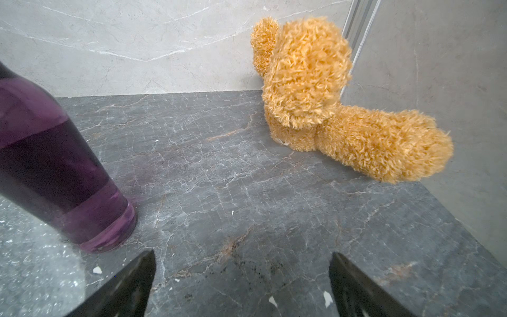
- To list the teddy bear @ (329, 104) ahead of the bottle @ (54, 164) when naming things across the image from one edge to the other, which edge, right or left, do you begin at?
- Right
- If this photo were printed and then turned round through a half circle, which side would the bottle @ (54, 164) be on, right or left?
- Right
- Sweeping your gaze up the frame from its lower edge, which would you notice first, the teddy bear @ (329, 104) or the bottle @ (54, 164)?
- The bottle
